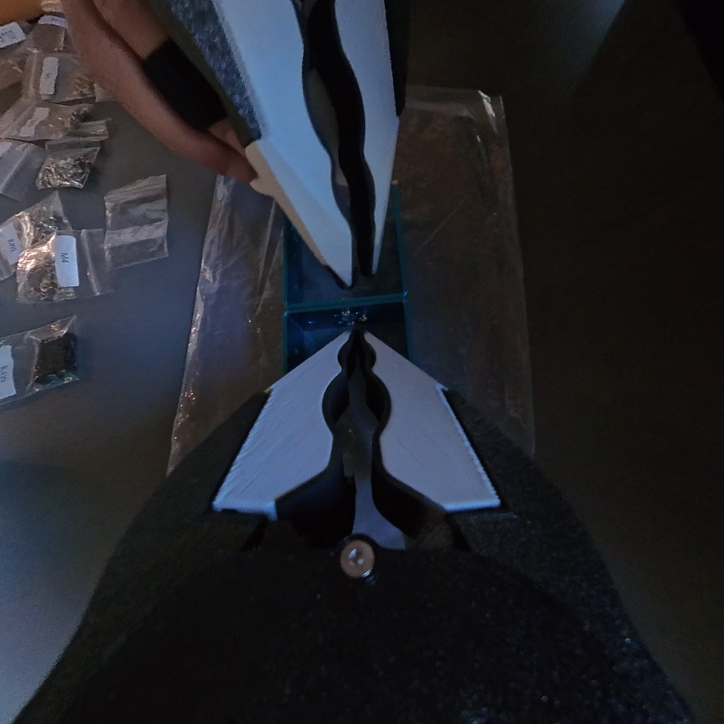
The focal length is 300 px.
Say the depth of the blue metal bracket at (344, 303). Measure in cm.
The distance between the lens and the blue metal bracket at (344, 303) is 13.6 centimeters.
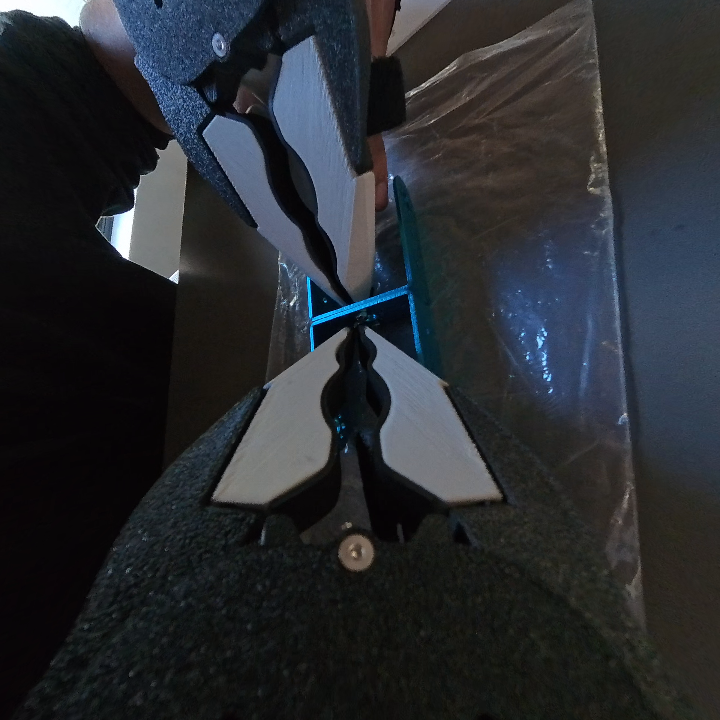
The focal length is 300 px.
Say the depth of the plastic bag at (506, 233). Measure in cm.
The distance between the lens and the plastic bag at (506, 233) is 13.6 centimeters.
